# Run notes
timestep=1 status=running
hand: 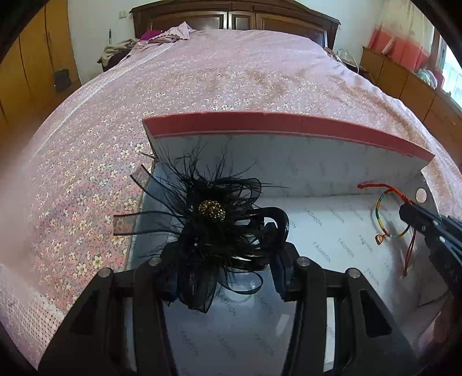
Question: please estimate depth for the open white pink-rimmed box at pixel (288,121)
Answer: 9.7cm.

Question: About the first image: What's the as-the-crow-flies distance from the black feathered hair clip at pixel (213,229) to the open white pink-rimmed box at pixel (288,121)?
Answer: 7.4cm.

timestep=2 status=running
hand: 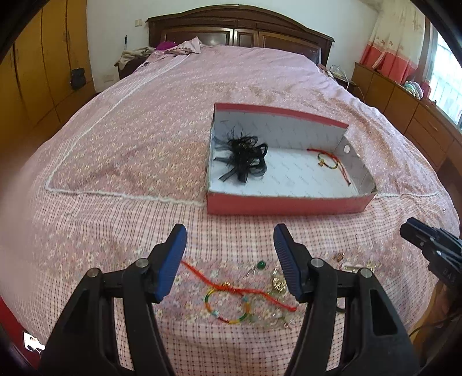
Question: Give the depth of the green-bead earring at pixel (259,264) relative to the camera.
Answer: 19.0cm.

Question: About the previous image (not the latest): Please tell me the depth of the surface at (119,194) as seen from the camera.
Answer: 15.0cm.

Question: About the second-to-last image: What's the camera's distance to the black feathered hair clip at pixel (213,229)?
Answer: 8.9cm.

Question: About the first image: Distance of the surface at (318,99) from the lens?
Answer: 31.1cm.

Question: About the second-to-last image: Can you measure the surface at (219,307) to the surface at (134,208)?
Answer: 10.8cm.

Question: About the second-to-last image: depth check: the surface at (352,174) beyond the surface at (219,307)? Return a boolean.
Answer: True

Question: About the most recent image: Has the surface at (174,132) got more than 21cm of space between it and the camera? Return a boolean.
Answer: True

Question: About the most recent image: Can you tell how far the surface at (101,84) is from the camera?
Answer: 159.2cm.

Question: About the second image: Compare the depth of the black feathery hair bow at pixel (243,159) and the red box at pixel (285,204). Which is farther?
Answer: The black feathery hair bow.

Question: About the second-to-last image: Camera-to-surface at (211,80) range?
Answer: 33.5cm.

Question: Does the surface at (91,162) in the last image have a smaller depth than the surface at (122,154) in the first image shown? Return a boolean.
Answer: False

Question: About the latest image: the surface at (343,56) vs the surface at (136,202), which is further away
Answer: The surface at (343,56).

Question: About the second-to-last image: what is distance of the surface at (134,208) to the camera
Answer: 14.3cm.

